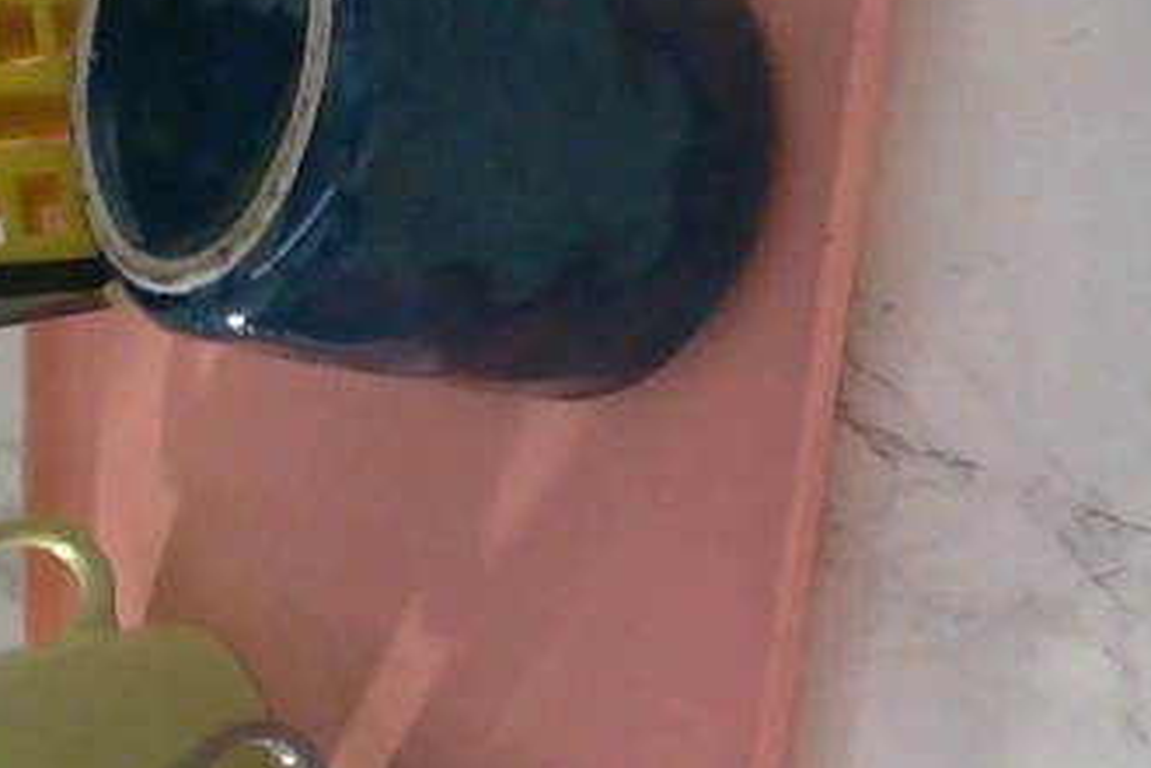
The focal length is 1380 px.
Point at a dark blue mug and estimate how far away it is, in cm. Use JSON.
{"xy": [427, 113], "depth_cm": 18.9}
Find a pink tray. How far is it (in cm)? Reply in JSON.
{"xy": [528, 609], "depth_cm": 29.2}
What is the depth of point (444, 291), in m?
0.208
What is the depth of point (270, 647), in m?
0.354
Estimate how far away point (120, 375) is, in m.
0.388
